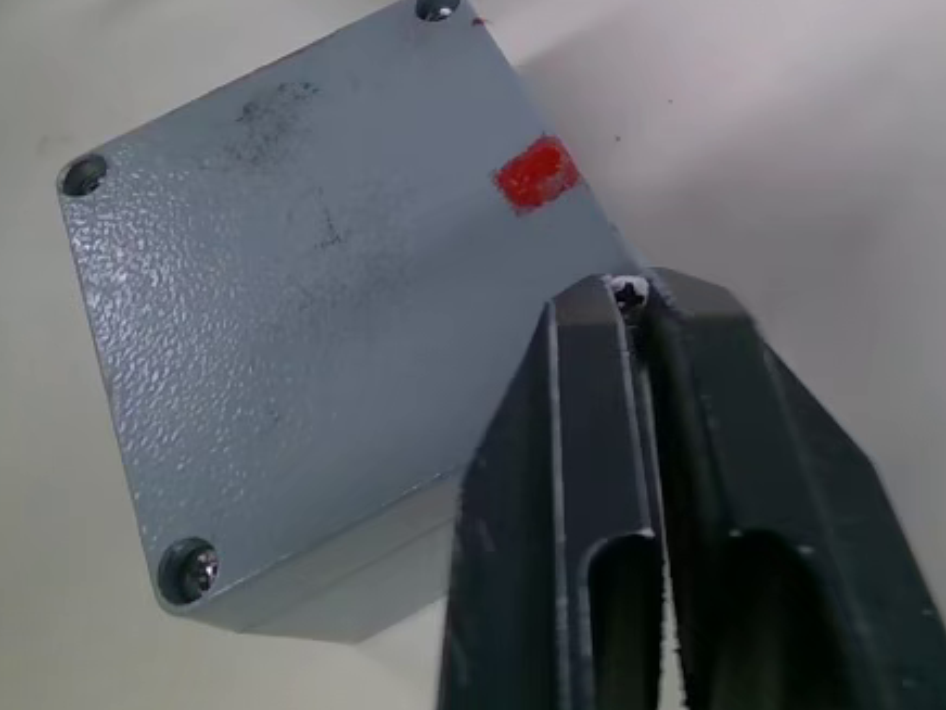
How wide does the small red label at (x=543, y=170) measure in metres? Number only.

0.011

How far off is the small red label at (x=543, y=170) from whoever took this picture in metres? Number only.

0.121

